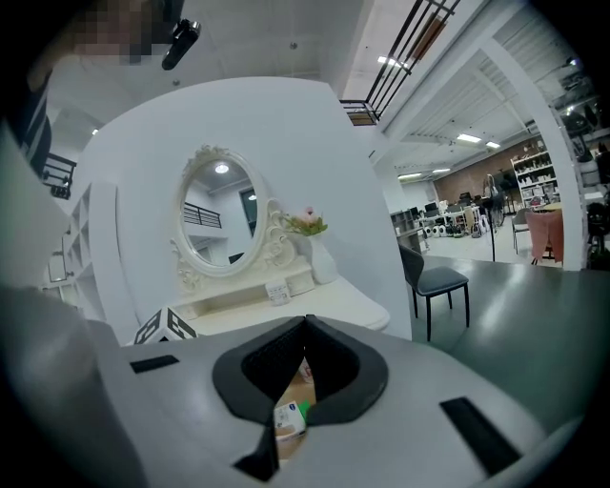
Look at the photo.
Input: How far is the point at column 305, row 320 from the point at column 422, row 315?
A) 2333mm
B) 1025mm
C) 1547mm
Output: C)
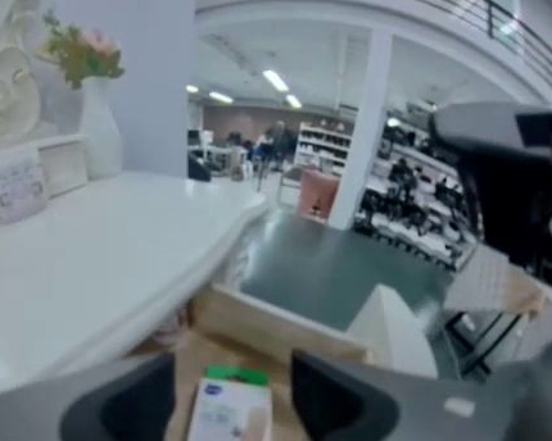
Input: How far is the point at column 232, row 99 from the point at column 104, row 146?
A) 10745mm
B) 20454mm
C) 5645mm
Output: C)
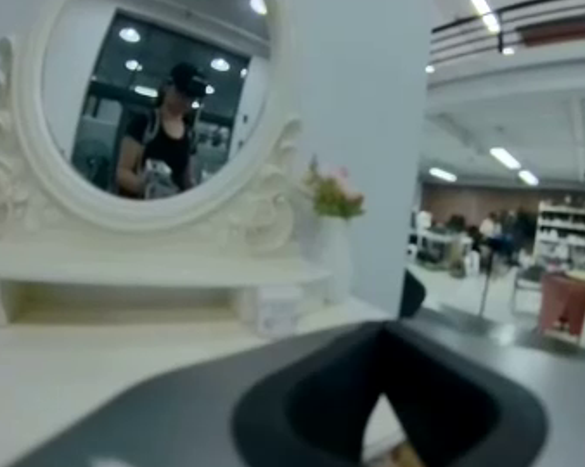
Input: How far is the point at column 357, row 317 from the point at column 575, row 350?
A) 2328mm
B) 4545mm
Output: A)
